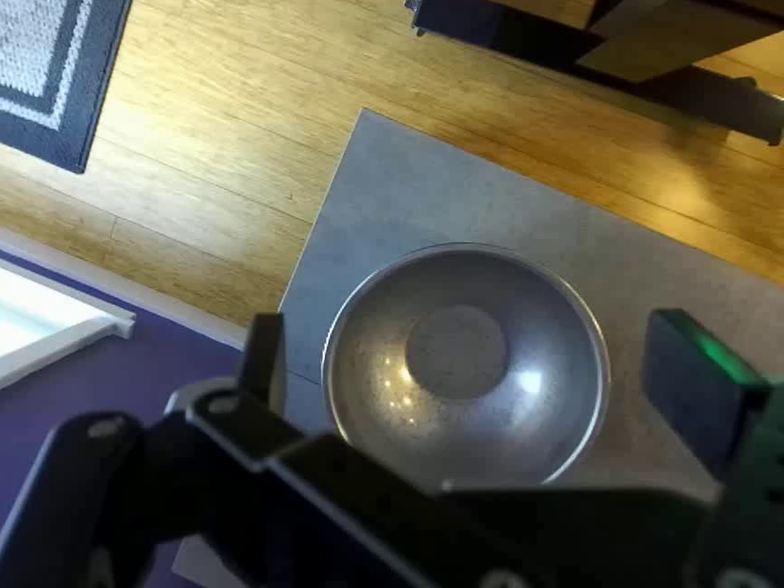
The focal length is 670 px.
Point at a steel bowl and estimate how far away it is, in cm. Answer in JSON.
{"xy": [467, 377], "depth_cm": 53.8}
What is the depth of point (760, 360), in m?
0.50
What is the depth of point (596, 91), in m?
1.27
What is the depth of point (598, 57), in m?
1.12
